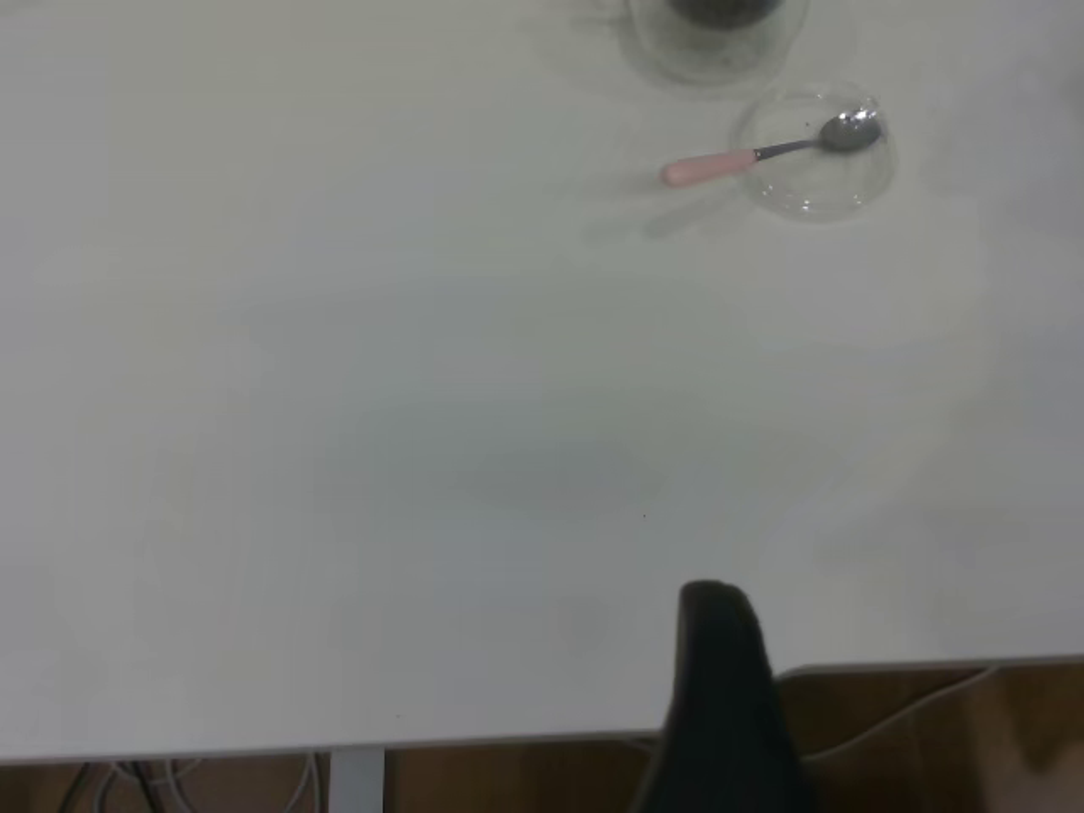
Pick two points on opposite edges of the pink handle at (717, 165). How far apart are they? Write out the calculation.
Physical size ≈ 5.5 cm
Endpoints: (661, 177), (756, 158)
Size in pixels = √((756 − 661)² + (177 − 158)²) = 97 px
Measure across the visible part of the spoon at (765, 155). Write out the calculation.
Physical size ≈ 12.7 cm
Endpoints: (668, 184), (878, 123)
Size in pixels = √((878 − 668)² + (184 − 123)²) = 219 px
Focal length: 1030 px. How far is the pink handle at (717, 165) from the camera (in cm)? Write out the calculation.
Depth = focal length × physical size ÷ size in pixels = 1030 × 5.5 ÷ 97 = 58.4 cm
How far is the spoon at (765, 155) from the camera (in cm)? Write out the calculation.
Depth = focal length × physical size ÷ size in pixels = 1030 × 12.7 ÷ 219 = 59.7 cm
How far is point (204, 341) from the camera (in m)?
0.531
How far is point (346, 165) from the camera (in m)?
0.579
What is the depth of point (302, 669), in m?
0.462
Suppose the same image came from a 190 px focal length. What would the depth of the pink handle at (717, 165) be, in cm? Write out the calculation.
Depth = focal length × physical size ÷ size in pixels = 190 × 5.5 ÷ 97 = 10.8 cm
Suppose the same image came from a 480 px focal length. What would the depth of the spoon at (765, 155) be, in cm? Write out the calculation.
Depth = focal length × physical size ÷ size in pixels = 480 × 12.7 ÷ 219 = 27.8 cm
